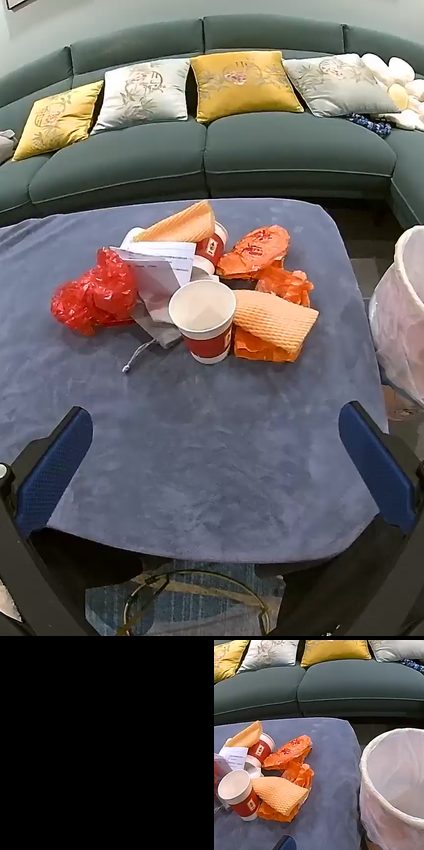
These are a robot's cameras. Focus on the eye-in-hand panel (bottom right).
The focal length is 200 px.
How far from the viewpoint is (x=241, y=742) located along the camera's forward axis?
18.61 inches

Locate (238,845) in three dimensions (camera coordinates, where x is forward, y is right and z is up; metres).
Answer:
(0.336, -0.166, -0.175)

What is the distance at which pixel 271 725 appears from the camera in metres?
0.635

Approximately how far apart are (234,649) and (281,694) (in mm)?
711

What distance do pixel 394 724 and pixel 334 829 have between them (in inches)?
43.00

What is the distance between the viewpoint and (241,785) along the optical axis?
340mm

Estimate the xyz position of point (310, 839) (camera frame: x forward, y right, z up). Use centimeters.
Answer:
(33.0, -2.2, -16.0)

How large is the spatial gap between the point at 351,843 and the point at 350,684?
0.837m

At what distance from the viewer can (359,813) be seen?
378 mm

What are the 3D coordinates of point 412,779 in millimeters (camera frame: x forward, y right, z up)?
(457, 226, -82)

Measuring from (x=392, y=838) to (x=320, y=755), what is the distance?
265 mm

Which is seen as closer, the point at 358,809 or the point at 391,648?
the point at 358,809

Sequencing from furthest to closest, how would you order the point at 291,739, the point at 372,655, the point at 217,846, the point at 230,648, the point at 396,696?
the point at 230,648 → the point at 372,655 → the point at 396,696 → the point at 291,739 → the point at 217,846

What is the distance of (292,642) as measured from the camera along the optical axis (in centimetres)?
126.1

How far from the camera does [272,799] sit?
362 millimetres

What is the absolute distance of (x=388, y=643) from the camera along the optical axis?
110.3cm

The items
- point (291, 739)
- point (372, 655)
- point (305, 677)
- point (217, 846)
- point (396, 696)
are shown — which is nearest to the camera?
point (217, 846)

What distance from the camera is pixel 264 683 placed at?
1.106 meters

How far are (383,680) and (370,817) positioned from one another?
829 millimetres

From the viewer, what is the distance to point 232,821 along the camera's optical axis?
14.97 inches

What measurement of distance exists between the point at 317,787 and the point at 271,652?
3.667 feet

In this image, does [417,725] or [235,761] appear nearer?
[235,761]

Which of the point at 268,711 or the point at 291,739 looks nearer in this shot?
the point at 291,739
